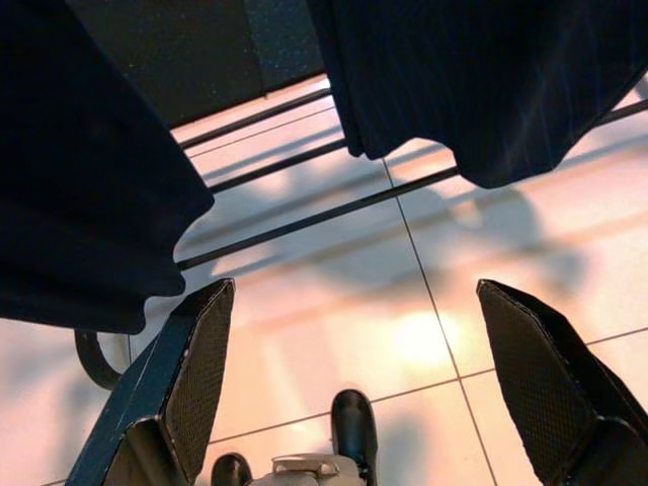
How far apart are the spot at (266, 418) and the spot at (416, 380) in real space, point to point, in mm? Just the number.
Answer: 253
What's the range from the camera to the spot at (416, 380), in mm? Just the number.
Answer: 650
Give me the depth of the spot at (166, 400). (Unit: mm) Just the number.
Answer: 67
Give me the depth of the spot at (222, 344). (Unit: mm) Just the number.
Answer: 98
